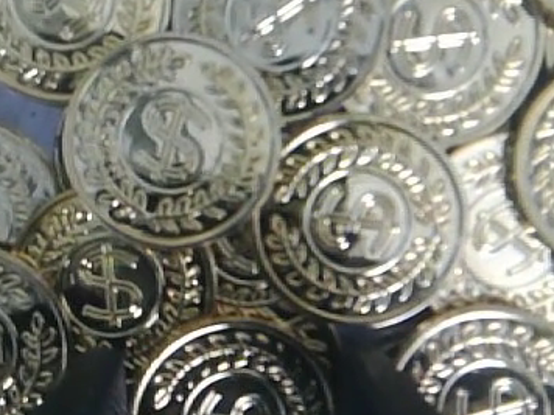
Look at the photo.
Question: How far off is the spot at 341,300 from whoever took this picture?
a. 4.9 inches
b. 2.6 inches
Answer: a. 4.9 inches

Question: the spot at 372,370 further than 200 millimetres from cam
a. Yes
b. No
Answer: b. No

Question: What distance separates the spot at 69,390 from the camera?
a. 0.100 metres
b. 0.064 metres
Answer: a. 0.100 metres

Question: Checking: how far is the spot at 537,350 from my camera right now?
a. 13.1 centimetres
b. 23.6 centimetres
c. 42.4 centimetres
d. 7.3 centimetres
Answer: a. 13.1 centimetres

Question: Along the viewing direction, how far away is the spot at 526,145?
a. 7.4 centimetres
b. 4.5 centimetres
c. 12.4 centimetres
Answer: c. 12.4 centimetres

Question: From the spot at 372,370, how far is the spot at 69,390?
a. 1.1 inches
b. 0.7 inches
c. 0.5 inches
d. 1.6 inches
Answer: d. 1.6 inches

